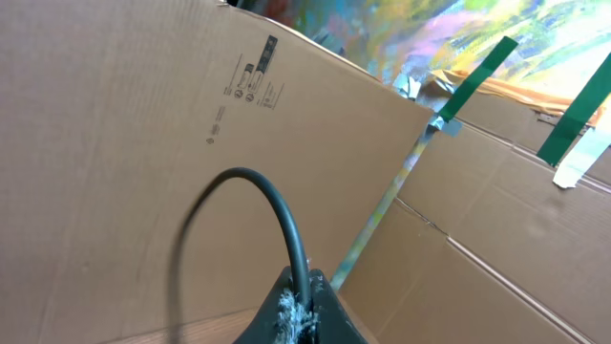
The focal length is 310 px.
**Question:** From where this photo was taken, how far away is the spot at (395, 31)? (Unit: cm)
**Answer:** 114.6

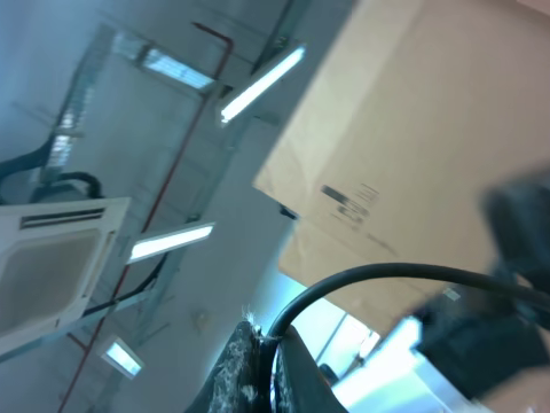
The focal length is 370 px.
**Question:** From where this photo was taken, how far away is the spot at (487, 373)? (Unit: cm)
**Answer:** 24.8

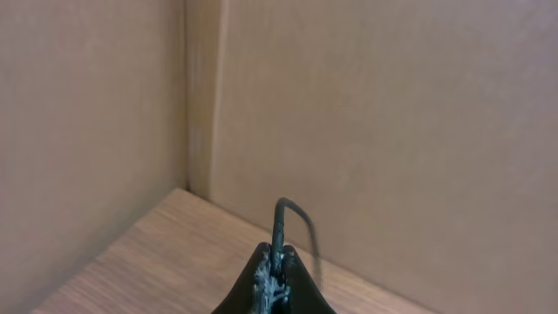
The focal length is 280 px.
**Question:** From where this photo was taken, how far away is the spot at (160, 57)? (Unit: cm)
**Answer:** 33.3

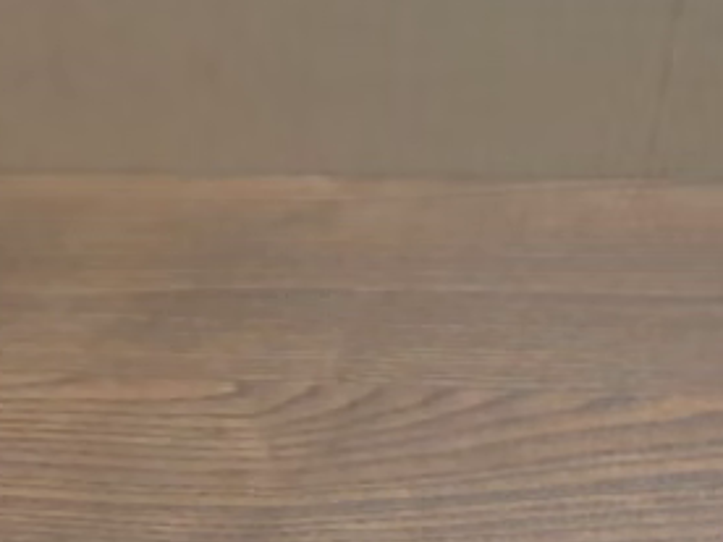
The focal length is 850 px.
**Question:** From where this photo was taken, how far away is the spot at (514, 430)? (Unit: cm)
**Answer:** 37.4

